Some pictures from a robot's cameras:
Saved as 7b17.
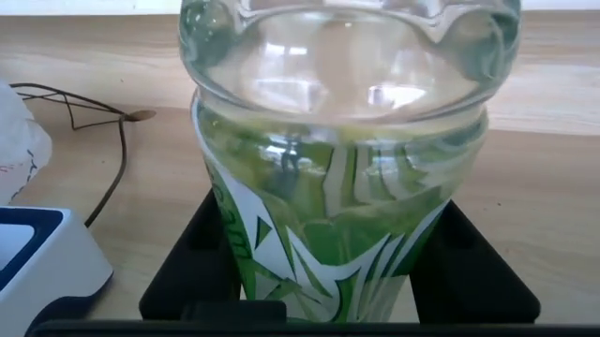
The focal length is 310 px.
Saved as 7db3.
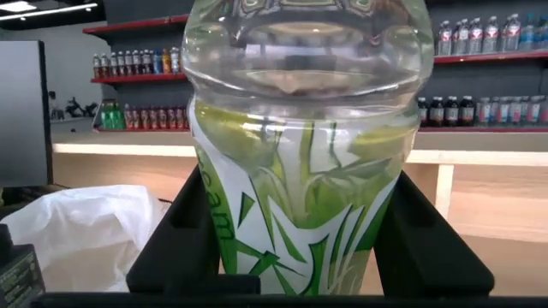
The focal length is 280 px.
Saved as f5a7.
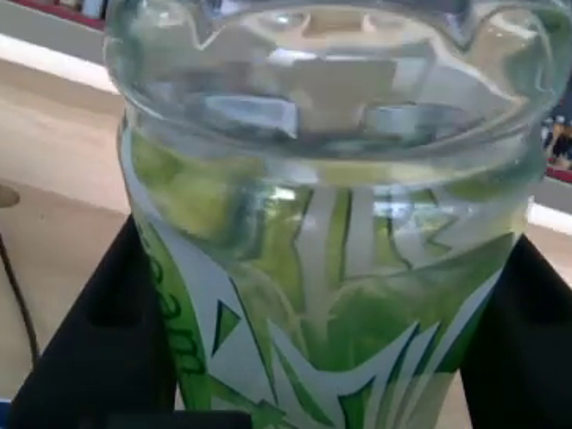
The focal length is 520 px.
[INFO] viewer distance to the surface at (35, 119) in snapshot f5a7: 20.5 inches.
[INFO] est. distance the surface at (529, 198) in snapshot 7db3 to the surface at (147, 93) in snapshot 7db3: 90.2 inches.
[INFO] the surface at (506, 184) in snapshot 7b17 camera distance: 11.6 inches.
